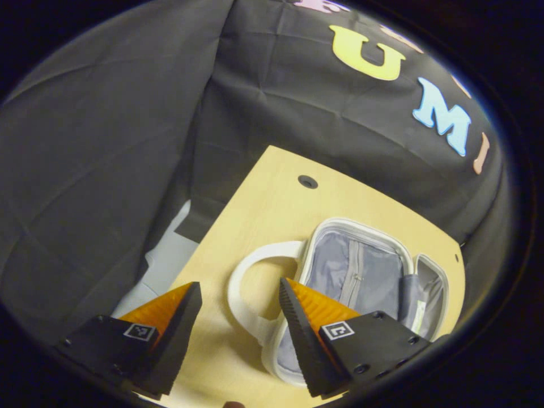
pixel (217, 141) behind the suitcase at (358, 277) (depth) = 59.7 cm
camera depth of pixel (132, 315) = 6.0 cm
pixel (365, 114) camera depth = 63.3 cm
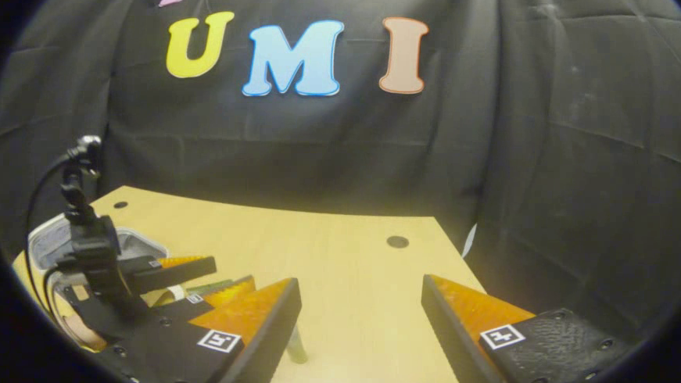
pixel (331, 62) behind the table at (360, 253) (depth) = 14.7 cm
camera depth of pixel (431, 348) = 28.4 cm
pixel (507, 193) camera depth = 63.6 cm
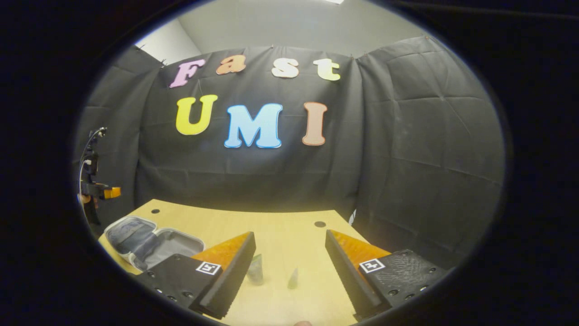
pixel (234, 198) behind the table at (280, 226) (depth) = 23.7 cm
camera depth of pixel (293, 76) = 75.5 cm
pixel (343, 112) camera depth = 81.5 cm
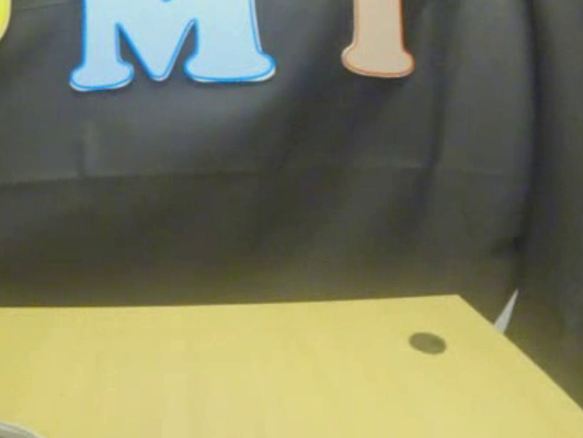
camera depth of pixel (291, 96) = 75.1 cm
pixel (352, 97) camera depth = 77.3 cm
